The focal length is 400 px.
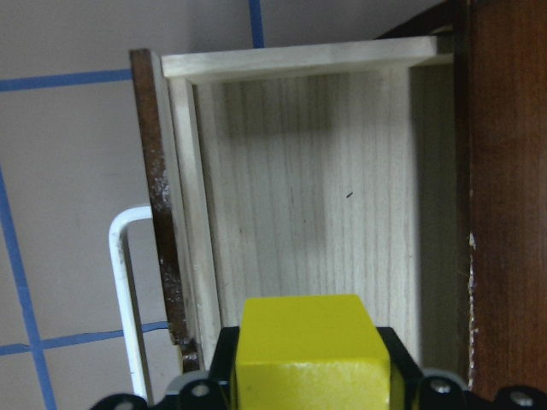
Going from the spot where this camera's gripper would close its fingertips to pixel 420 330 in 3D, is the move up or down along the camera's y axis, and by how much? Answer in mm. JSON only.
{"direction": "down", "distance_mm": 33}

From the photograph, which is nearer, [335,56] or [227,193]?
[335,56]

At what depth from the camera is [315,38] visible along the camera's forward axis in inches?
14.33

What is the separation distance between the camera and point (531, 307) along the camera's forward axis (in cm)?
20.0

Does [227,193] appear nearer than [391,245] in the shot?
Yes

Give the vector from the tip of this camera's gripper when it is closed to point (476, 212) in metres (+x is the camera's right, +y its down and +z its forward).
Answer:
(0.081, -0.055, 0.025)

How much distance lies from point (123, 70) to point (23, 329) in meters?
0.258

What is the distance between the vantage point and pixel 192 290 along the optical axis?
21.4 centimetres

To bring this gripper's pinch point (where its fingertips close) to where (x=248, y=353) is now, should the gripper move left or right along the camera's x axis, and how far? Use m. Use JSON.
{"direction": "left", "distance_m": 0.021}

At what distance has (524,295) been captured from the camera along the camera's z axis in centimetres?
19.8

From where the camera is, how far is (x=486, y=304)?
0.641ft

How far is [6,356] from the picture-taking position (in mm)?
374

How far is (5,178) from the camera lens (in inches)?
13.60

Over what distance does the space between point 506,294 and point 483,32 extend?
124 millimetres

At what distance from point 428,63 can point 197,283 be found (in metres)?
0.188

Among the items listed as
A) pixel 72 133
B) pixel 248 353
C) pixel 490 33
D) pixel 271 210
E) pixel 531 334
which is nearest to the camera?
pixel 248 353

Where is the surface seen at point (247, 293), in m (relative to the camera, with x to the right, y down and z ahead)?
(-0.019, 0.058, 0.266)

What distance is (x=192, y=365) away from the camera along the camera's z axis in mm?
217

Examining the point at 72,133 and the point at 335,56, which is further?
the point at 72,133

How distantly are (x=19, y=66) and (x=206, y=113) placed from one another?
205mm

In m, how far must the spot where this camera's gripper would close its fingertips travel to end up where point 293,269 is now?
0.108

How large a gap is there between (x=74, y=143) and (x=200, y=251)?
205 millimetres

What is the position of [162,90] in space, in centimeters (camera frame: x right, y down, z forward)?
(-5.3, -5.5, 18.7)

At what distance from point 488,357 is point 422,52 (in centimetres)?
16.3

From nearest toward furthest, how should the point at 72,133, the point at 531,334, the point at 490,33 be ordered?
the point at 490,33 < the point at 531,334 < the point at 72,133

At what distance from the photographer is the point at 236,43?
35.5cm

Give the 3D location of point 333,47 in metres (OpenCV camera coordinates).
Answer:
(0.030, -0.083, 0.206)
